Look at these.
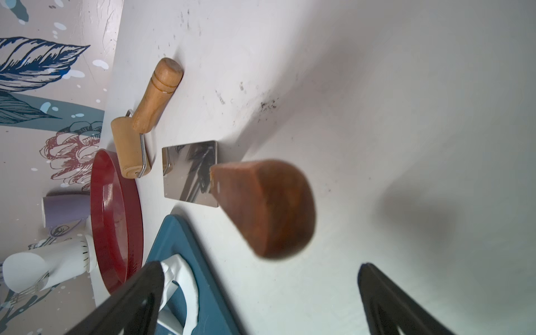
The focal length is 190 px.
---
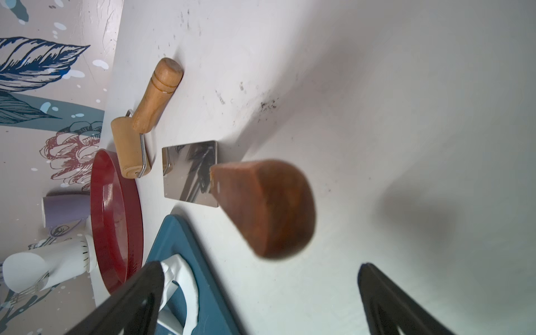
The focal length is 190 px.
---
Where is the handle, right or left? left
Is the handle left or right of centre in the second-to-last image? left
